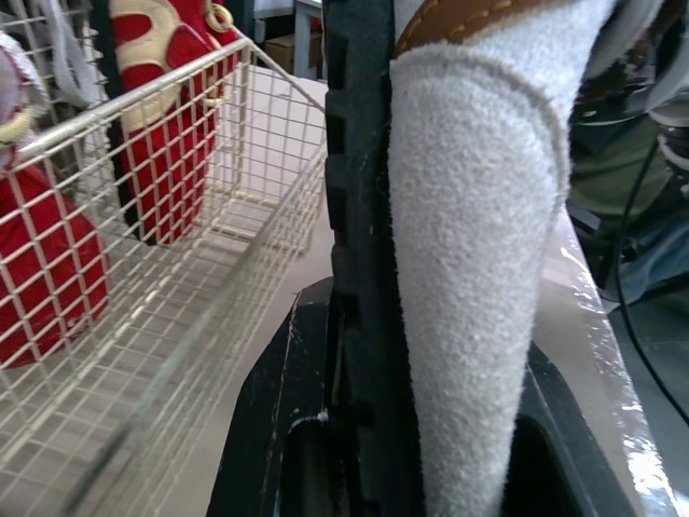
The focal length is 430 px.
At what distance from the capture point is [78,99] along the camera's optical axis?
0.648 ft

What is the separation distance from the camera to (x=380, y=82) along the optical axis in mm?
60

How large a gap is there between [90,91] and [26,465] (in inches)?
6.68

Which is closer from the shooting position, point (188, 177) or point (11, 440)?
point (11, 440)

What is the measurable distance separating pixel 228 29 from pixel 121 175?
105 millimetres

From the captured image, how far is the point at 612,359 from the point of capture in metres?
0.310

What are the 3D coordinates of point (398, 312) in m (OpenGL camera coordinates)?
(0.007, -0.007, -0.058)

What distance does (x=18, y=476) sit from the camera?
171 mm

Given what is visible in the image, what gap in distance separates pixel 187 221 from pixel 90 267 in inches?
4.29

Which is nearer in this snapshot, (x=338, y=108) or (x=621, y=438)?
(x=338, y=108)

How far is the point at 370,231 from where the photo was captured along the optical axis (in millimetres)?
60

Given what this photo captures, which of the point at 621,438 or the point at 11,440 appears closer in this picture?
the point at 11,440

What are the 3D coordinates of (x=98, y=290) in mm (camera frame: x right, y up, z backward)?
(-110, -14, -190)

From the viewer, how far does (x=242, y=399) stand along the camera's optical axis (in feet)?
0.204

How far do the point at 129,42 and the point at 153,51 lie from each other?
0.038 ft

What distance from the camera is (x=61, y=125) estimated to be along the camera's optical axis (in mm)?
138

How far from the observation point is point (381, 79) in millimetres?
60

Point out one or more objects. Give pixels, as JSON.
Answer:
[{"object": "wire basket", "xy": [217, 247]}]
